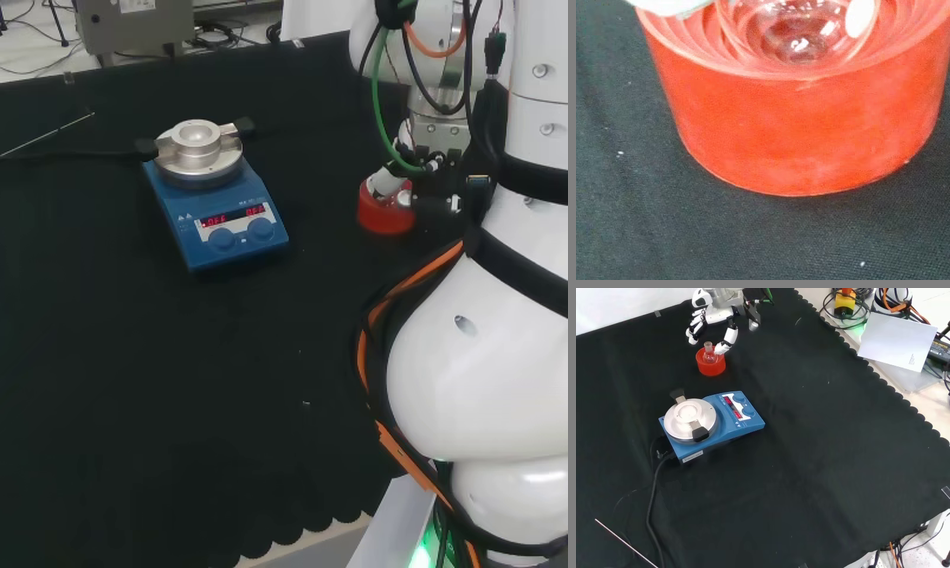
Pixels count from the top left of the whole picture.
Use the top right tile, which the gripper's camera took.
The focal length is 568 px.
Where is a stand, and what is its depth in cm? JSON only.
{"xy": [804, 106], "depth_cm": 14.4}
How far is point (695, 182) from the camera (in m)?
0.180
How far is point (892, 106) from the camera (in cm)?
15.4
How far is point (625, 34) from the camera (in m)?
0.225
